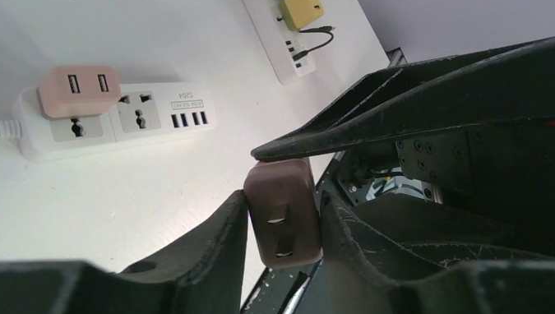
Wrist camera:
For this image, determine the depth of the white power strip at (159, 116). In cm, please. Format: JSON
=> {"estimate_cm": 31.1}
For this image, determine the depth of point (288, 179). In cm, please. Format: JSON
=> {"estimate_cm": 13.6}
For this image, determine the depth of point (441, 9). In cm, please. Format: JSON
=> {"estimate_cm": 66.5}
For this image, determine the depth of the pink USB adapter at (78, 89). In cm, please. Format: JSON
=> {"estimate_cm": 22.7}
